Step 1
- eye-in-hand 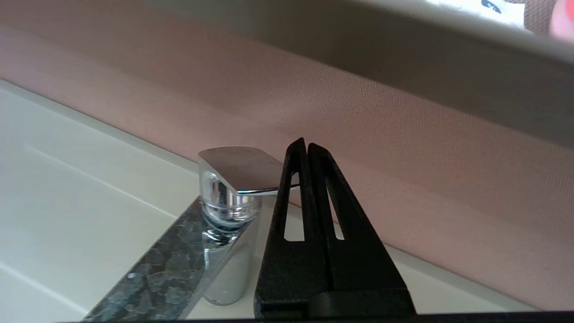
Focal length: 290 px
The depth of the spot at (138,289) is 135 millimetres.
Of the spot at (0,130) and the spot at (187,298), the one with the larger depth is the spot at (0,130).
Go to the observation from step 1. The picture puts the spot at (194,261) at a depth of 152 millimetres.
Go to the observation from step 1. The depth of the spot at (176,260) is 150 millimetres.
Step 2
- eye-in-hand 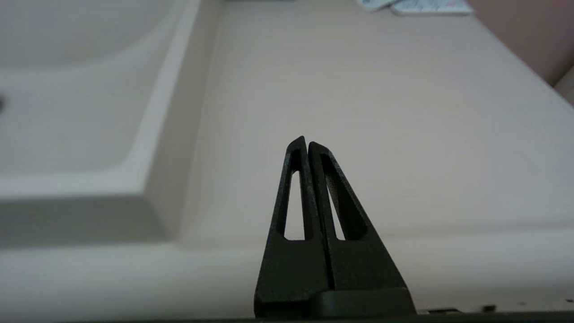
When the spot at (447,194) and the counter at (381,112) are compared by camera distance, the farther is the counter at (381,112).
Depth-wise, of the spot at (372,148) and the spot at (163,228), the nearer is the spot at (163,228).
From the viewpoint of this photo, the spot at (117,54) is 395 millimetres away.
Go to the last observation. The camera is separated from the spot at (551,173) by 249 millimetres.
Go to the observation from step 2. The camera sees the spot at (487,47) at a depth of 385 millimetres.
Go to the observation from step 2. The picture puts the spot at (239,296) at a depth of 177 millimetres.
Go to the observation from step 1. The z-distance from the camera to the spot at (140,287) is 136 millimetres.
